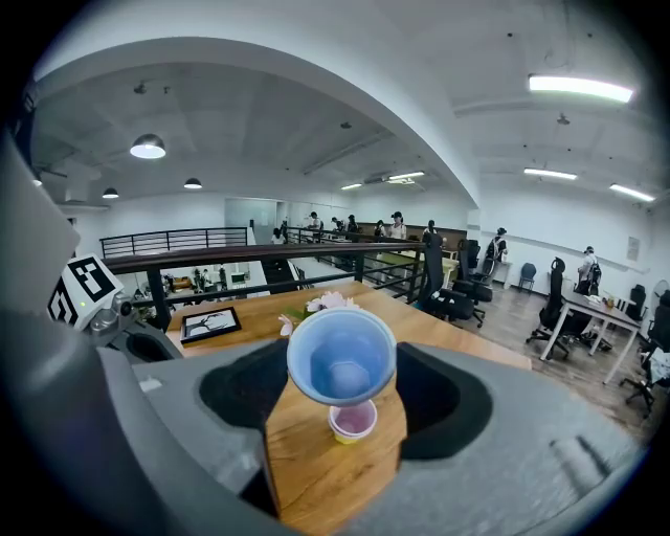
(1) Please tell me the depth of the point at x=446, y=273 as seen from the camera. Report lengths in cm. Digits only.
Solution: 188.8
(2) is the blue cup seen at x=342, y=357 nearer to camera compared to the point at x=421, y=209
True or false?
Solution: True.
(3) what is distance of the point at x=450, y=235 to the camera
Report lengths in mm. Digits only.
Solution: 4548
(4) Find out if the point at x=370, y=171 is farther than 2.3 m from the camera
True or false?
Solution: True.
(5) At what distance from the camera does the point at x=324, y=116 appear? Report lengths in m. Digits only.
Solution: 2.640
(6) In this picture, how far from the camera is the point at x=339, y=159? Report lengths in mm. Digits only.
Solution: 4664
